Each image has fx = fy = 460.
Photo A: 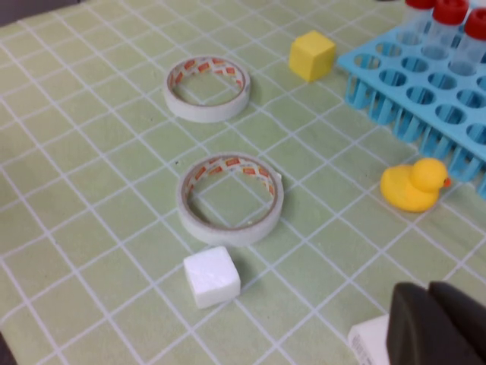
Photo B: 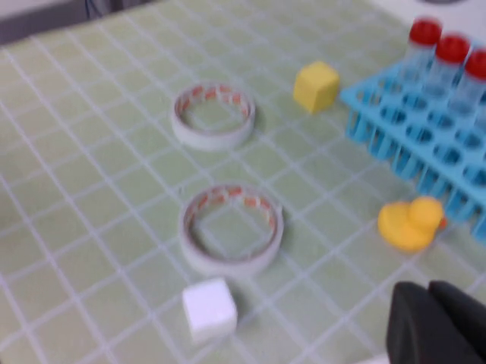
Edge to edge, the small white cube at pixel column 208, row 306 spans 40 millimetres.
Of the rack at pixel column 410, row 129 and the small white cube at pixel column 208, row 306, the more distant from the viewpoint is the rack.
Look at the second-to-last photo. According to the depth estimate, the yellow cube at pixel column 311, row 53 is 524 millimetres from the camera.
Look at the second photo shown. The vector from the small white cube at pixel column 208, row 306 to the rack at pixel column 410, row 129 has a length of 287 millimetres.
